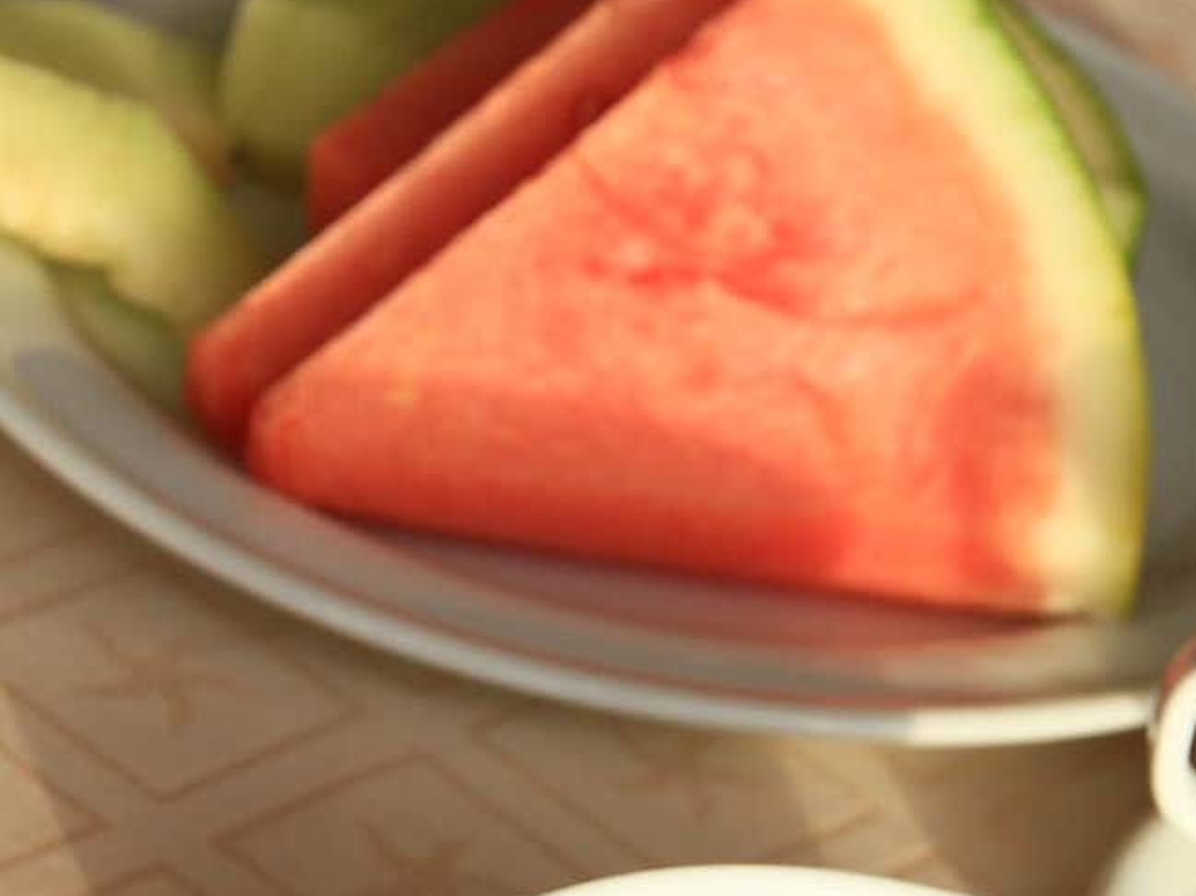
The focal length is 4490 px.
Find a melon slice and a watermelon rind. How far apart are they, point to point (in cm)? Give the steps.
Melon slice: pixel (776, 321), depth ≈ 73.9 cm
Watermelon rind: pixel (1049, 224), depth ≈ 73.4 cm
Offset in the image plane ≈ 4.7 cm
Depth offset = 73.9 − 73.4 = 0.5 cm
Total distance = √(offset in the image plane² + depth offset²) = √(4.7² + 0.5²) = 4.7 cm
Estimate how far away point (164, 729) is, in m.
0.663
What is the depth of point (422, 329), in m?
0.730
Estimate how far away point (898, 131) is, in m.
0.737
